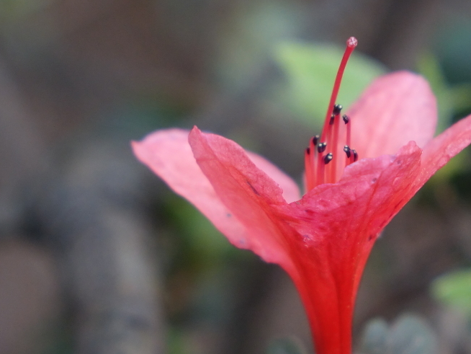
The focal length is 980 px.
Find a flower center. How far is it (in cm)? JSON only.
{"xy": [328, 138], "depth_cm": 11.8}
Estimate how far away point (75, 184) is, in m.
0.199
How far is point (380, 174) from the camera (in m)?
0.099
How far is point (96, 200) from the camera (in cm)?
19.1
